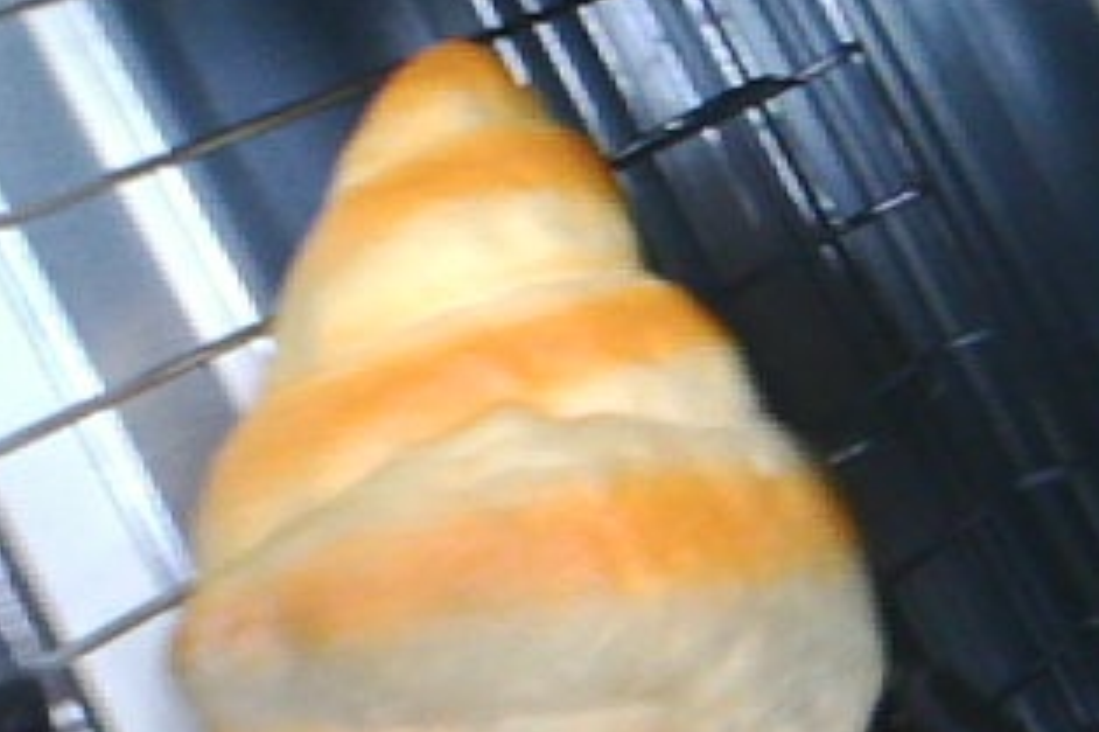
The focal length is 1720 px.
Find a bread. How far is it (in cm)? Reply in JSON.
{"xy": [526, 653], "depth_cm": 16.1}
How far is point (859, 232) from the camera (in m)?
0.322
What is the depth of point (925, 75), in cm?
33.0
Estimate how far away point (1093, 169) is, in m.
0.326
